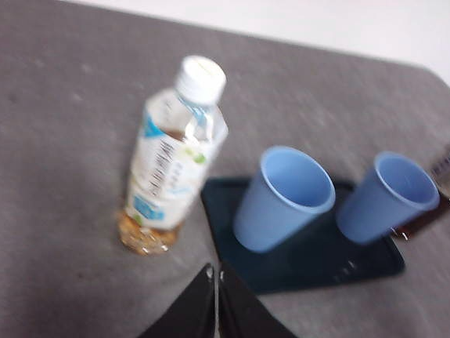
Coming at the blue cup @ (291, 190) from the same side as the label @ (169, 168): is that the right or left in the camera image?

left

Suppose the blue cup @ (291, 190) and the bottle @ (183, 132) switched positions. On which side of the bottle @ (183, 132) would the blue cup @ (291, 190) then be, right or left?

left

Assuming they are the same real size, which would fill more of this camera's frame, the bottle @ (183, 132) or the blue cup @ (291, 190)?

the bottle

